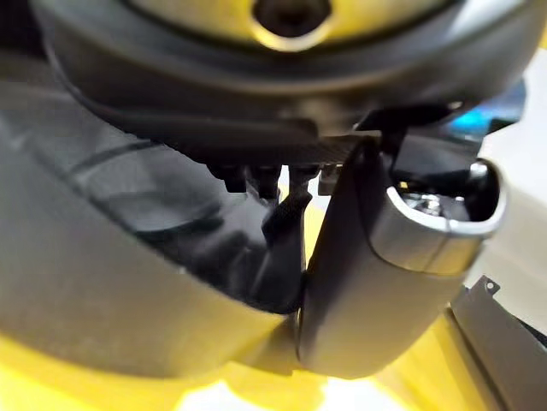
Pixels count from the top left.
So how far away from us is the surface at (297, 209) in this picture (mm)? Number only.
119
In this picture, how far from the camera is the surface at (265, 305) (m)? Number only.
0.094
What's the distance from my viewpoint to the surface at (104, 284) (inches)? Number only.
2.8
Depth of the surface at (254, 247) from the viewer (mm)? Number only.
131
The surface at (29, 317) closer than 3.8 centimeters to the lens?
No.
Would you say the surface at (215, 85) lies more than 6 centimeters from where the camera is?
No.
